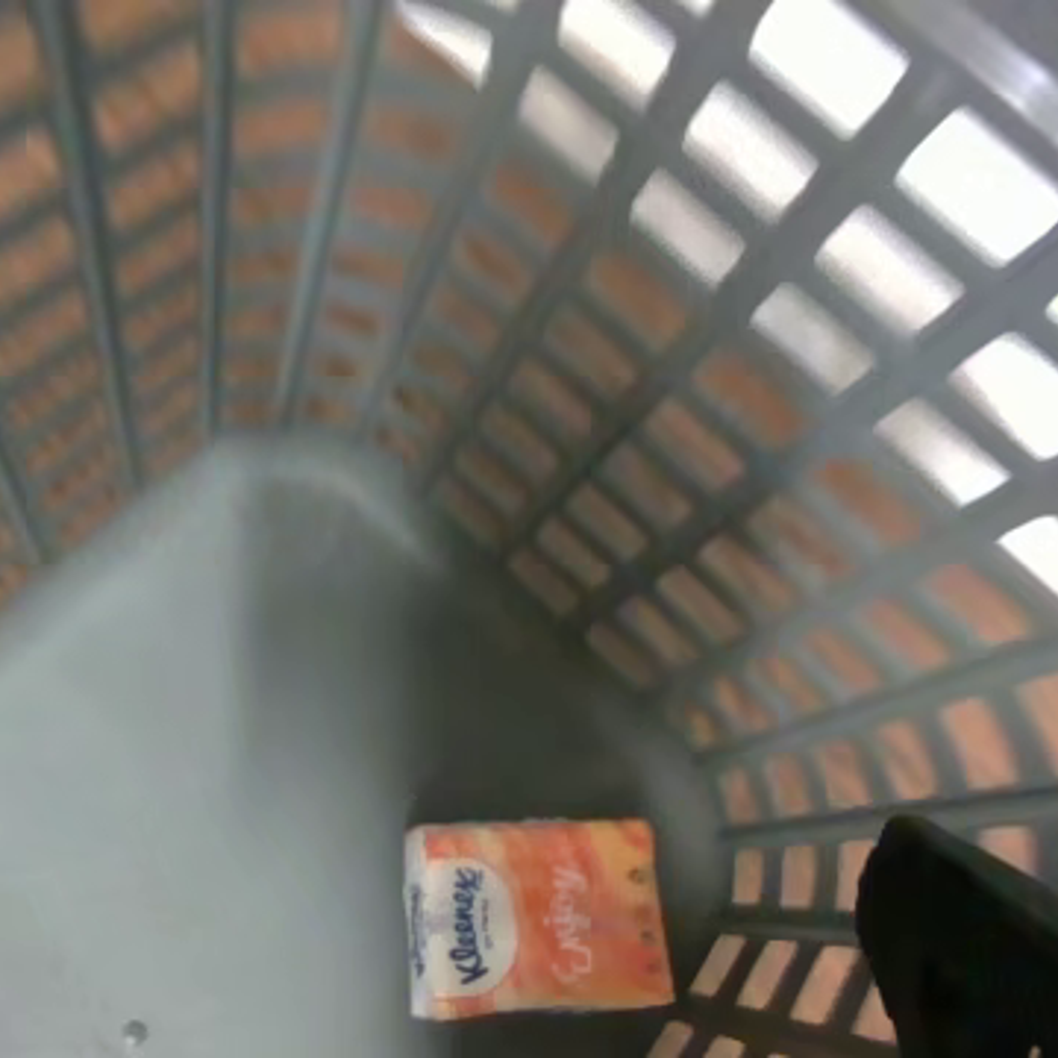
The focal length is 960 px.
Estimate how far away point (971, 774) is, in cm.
23.0
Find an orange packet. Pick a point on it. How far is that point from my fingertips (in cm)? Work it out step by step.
Where the fingertips would meet: pixel (399, 867), depth ~ 9.5 cm
Orange packet: pixel (530, 894), depth ~ 27.3 cm
Forward = object depth - fingertip depth = 27.3 - 9.5 = 17.8 cm
Right of the fingertips ~ 3.6 cm
Down from the fingertips ~ 7.1 cm
Total distance = sqrt(forward**2 + right**2 + down**2) = sqrt(17.8**2 + 3.6**2 + 7.1**2) = 19.5 cm
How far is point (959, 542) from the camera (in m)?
0.206
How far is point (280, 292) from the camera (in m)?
0.264
